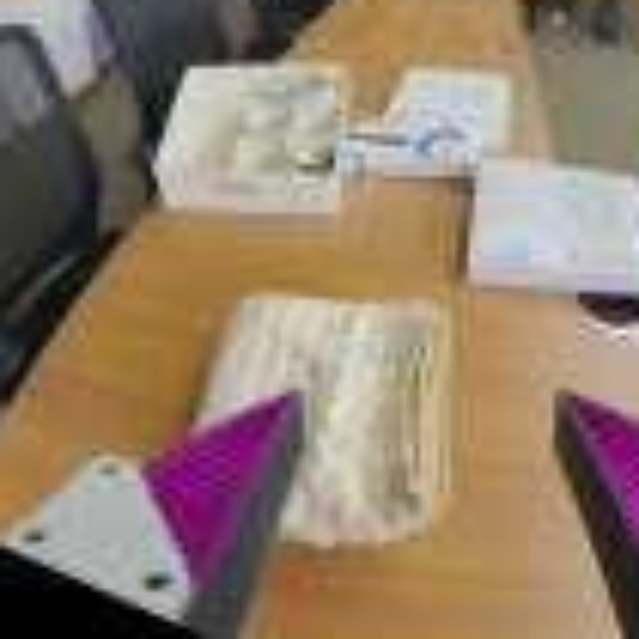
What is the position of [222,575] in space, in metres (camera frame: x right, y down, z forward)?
(-0.020, 0.048, 0.089)

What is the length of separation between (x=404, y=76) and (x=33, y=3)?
240.6 cm

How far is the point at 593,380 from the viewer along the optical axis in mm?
403

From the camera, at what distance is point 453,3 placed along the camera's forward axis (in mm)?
1223

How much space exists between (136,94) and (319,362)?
1.110 meters

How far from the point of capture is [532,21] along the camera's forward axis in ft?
10.599

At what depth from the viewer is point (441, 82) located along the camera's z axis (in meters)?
0.809

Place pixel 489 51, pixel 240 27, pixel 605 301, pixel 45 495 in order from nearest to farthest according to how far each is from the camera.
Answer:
pixel 45 495, pixel 605 301, pixel 489 51, pixel 240 27

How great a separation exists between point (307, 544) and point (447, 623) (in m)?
0.105

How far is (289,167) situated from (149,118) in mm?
830

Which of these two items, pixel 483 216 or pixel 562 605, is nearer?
pixel 562 605

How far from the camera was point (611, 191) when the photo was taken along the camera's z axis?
21.36 inches

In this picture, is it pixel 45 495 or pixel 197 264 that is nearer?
pixel 45 495

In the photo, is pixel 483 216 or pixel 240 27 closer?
pixel 483 216

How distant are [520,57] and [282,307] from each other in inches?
32.91

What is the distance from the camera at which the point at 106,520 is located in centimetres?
9.3

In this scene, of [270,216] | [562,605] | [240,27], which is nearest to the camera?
[562,605]

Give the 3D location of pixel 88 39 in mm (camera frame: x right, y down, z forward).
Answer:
(-1490, -1544, 2673)

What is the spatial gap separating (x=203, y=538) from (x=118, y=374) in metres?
0.391

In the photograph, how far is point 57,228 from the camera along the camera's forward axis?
39.95 inches

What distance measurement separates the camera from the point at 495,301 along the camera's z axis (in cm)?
47.8

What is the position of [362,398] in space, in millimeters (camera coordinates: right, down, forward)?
(26, 51, 341)

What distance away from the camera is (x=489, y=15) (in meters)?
1.134
